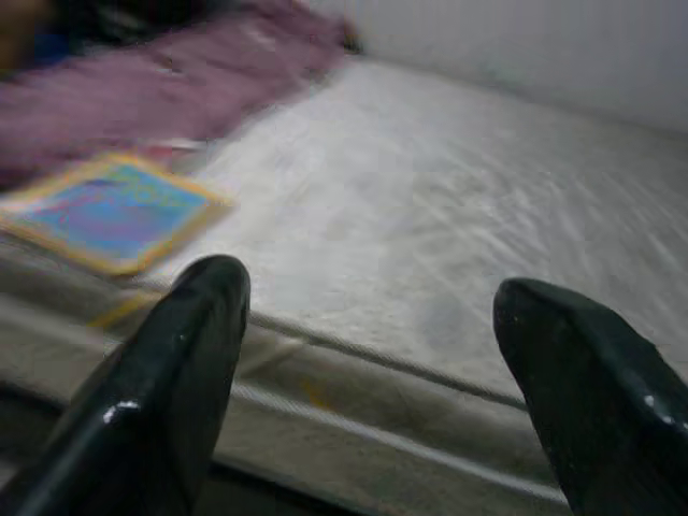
**How much extra distance from the camera does the spot at pixel x=453, y=305 have compared with the spot at pixel x=228, y=284?**
Just about 37.8 centimeters.

**Work out how far the spot at pixel x=347, y=264 is from the camera's viewpoint.**
Approximately 48.7 centimeters.

**Which is further into the scene, the spot at pixel x=440, y=381 or the spot at pixel x=32, y=388?**
Farther: the spot at pixel x=32, y=388

**Estimate depth: the spot at pixel x=482, y=155.**
83.0 centimeters, roughly.

